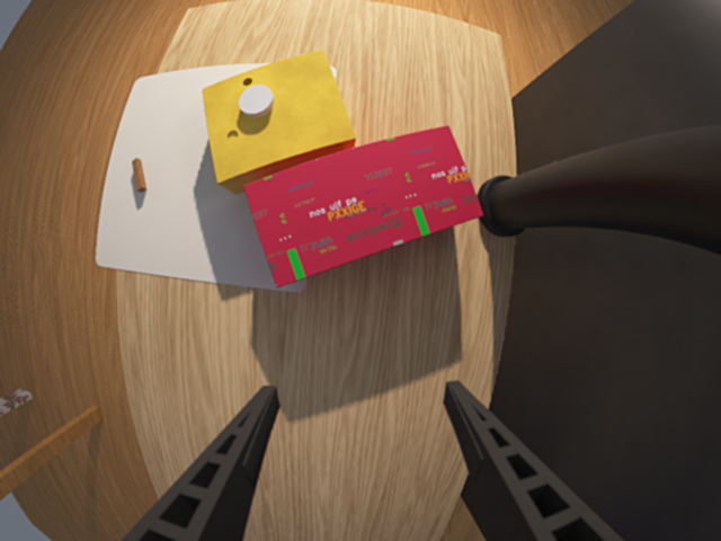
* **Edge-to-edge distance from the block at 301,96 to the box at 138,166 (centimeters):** 14
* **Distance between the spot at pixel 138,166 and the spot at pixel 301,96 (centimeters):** 27
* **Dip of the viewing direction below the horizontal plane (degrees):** 84
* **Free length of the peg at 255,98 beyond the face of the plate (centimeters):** 1
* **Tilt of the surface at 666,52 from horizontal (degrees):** 90
